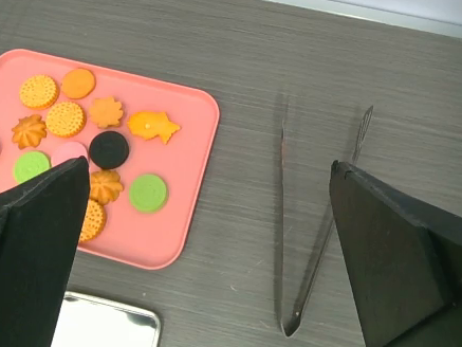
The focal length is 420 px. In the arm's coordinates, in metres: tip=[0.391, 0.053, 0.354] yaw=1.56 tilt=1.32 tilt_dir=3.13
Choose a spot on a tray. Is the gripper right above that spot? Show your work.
Tray: pixel (183, 168)
Spot straight below the gripper: (213, 267)
Error right in the image ≈ -0.036 m
Error up in the image ≈ 0.111 m
Image right, in the arm's axes = (cos(yaw), sin(yaw)) = (cos(1.56), sin(1.56)) = (0.011, 1.000)
Image up, in the arm's axes = (-sin(yaw), cos(yaw)) = (-1.000, 0.011)
Move = error right × image right + error up × image up = -0.036 × (0.011, 1.000) + 0.111 × (-1.000, 0.011) = (-0.111, -0.035) m
Goal = tip + move = (0.391, 0.053) + (-0.111, -0.035) = (0.280, 0.018) m
Length of the move = √((-0.111)² + (-0.035)²) = 0.116 m
Lined up (within 0.02 m)? 0.116 ≥ 0.02, so no
